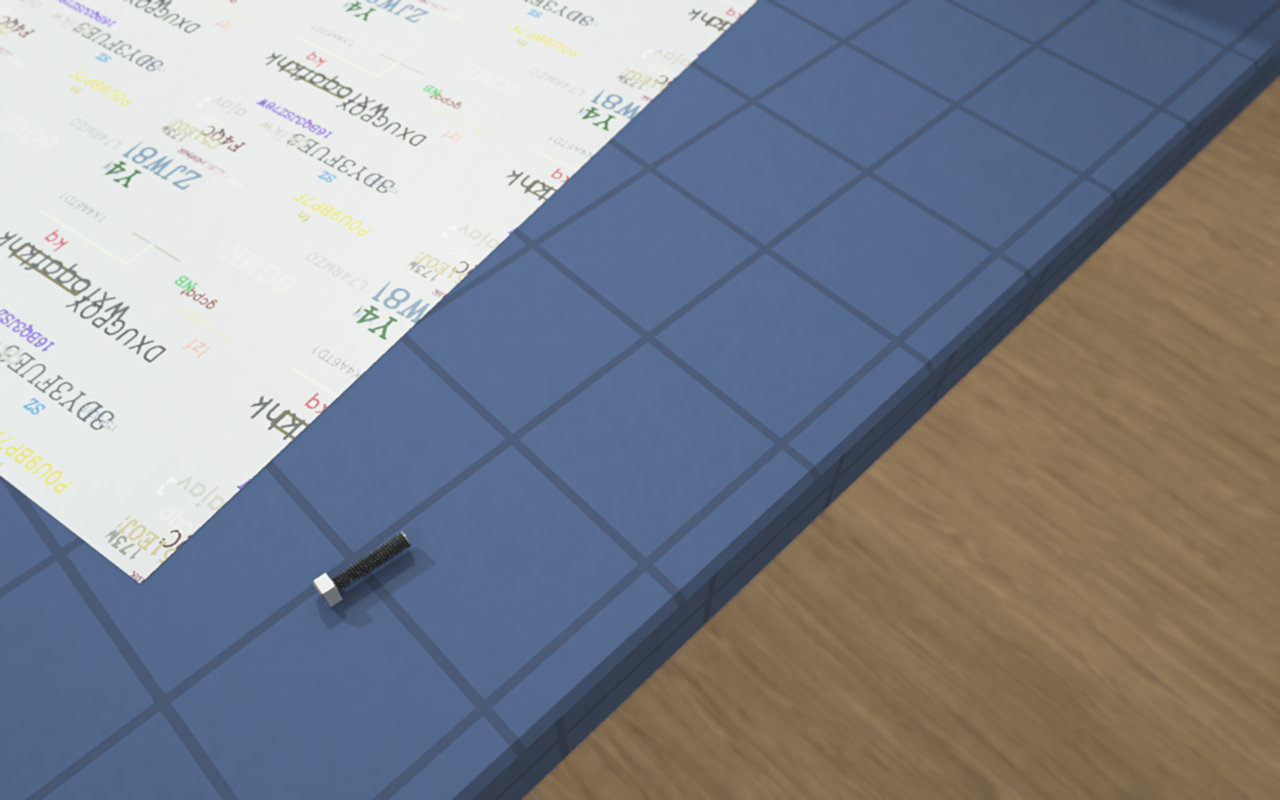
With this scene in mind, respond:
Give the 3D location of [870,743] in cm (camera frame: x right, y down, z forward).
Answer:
(24.5, 36.5, 104.1)

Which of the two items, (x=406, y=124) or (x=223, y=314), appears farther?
(x=406, y=124)

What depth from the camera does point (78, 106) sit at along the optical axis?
287mm

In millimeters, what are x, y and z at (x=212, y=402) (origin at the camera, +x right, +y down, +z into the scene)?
(-99, 1, 226)

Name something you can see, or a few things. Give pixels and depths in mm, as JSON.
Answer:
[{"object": "bolt", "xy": [359, 569], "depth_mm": 198}]

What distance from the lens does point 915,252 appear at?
257 mm

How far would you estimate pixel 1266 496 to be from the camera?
48.16 inches

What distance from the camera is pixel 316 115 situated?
286 millimetres

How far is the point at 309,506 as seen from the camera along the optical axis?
211 mm

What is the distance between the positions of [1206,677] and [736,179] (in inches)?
42.43

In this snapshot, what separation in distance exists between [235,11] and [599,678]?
250 millimetres

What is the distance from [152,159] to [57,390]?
8.0 centimetres

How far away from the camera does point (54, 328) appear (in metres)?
0.24

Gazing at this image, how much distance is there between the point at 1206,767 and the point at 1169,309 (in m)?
0.66

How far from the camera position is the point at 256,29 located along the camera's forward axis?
310 millimetres

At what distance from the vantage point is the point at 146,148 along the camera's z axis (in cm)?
27.7

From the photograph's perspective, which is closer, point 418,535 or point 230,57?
point 418,535
